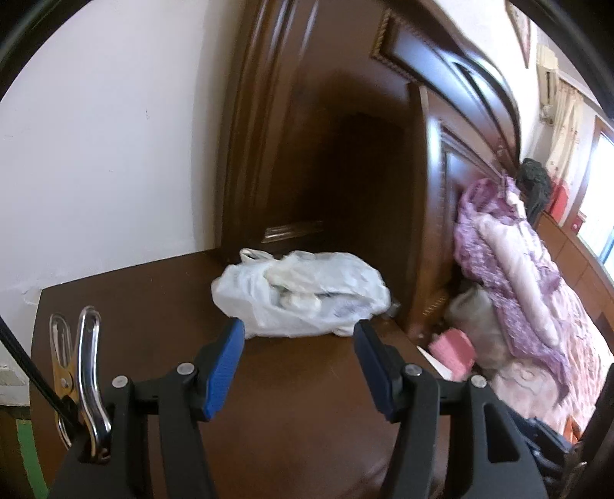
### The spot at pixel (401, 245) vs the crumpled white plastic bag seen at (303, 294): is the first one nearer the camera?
no

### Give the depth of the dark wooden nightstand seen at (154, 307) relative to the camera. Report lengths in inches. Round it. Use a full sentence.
Seen from the camera, the dark wooden nightstand seen at (154, 307) lies at a depth of 9 in.

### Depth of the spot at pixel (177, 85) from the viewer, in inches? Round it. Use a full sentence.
Measured from the camera, the spot at pixel (177, 85) is 7 in away.

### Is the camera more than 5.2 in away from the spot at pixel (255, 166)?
yes

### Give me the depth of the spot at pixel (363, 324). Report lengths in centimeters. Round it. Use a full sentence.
The spot at pixel (363, 324) appears at a camera distance of 11 cm.

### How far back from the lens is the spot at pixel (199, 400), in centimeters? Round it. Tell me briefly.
The spot at pixel (199, 400) sits 6 cm from the camera.

